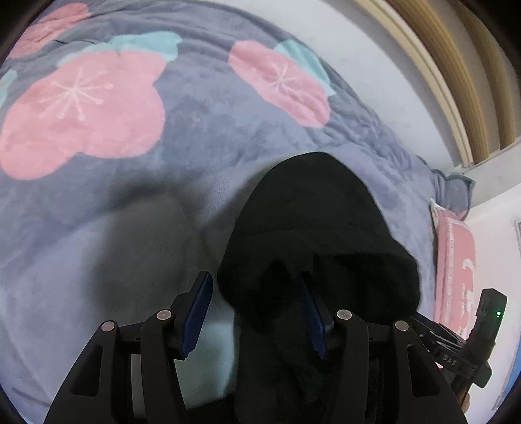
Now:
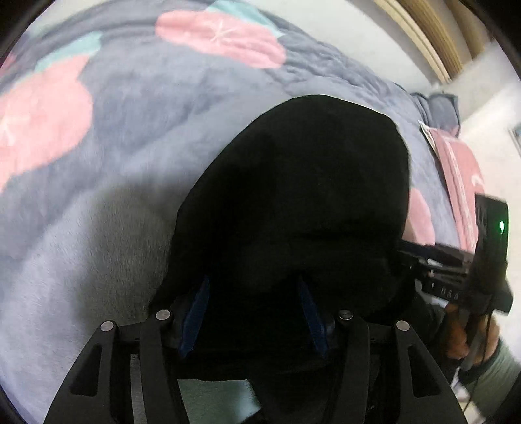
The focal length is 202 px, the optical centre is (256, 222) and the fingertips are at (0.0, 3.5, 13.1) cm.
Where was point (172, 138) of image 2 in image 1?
[224, 176]
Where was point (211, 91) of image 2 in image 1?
[262, 143]
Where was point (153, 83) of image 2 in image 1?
[219, 120]
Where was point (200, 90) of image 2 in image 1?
[253, 141]
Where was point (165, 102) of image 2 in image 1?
[225, 143]
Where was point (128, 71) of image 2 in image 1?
[200, 100]
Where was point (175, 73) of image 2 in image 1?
[237, 117]
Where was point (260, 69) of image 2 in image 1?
[304, 127]
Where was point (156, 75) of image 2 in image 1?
[222, 114]
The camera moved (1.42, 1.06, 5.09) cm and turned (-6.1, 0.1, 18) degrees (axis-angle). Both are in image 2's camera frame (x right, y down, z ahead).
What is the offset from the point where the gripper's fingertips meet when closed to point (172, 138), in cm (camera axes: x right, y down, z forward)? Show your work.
Match in image 1: (224, 176)
Lens distortion: too large to triangulate
Estimated depth ≈ 12.2 cm
Right of the camera ≈ -5.8 cm
Down from the camera ≈ -5.8 cm
From the fingertips = (right, down, depth) − fingertips = (-5.8, -5.8, 12.2) − (0.0, 3.5, 13.1) = (-5.8, -9.3, -0.9) cm
Between the fingers? no
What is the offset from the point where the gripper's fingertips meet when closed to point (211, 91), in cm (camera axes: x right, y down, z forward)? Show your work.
Match in image 1: (262, 143)
Lens distortion: too large to triangulate
Estimated depth ≈ 15.1 cm
Right of the camera ≈ -4.1 cm
Down from the camera ≈ -11.8 cm
From the fingertips = (right, down, depth) − fingertips = (-4.1, -11.8, 15.1) − (0.0, 3.5, 13.1) = (-4.1, -15.3, 2.0) cm
Between the fingers? no
